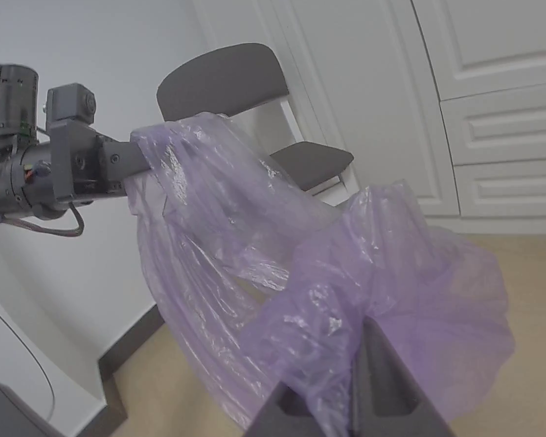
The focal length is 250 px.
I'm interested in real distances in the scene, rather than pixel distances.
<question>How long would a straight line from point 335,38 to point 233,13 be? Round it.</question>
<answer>43 centimetres</answer>
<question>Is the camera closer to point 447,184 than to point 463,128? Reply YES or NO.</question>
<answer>NO</answer>
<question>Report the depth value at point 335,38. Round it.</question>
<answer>57 centimetres</answer>
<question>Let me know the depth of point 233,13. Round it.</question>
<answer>75 centimetres</answer>
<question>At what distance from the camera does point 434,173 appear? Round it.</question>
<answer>61 centimetres</answer>
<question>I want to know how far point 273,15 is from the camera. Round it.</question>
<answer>65 centimetres</answer>
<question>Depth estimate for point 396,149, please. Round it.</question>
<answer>66 centimetres</answer>
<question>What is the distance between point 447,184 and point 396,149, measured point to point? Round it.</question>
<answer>18 centimetres</answer>
